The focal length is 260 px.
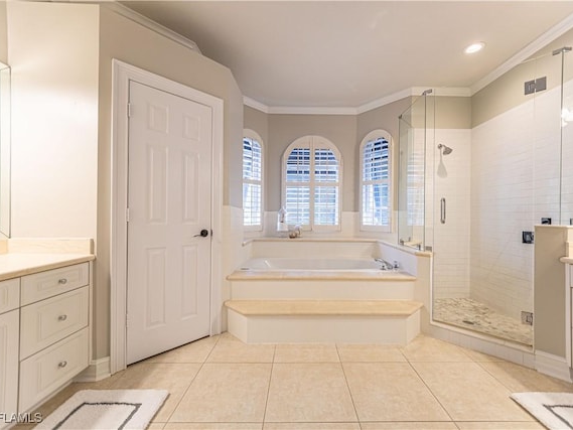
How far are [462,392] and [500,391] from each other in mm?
246

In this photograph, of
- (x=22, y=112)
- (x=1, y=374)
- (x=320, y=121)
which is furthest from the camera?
(x=320, y=121)

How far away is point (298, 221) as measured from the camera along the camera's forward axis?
4093 mm

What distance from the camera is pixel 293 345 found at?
2.19 m

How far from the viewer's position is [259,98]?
3.74m

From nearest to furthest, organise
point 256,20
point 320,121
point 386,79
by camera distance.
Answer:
1. point 256,20
2. point 386,79
3. point 320,121

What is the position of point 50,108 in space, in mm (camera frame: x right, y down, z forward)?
(-1562, -711, 1788)

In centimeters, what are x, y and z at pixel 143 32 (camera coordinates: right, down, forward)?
(-105, -135, 196)

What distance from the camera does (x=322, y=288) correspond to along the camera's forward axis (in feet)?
8.23

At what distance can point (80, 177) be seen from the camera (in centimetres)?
179

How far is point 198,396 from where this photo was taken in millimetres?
1607

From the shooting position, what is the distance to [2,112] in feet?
5.77

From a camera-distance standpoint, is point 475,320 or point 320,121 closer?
point 475,320

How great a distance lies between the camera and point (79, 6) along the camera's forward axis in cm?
177

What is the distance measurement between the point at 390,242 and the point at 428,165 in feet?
3.65

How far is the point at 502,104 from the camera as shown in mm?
2783

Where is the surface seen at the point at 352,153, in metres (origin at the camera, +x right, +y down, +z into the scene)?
(1.05, -0.97, 4.05)

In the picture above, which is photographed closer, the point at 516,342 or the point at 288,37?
the point at 516,342

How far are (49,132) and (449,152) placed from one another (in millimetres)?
3943

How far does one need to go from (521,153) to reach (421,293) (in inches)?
69.1

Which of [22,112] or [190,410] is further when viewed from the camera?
[22,112]

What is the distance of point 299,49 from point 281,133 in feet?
5.22

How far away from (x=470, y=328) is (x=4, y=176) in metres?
3.67
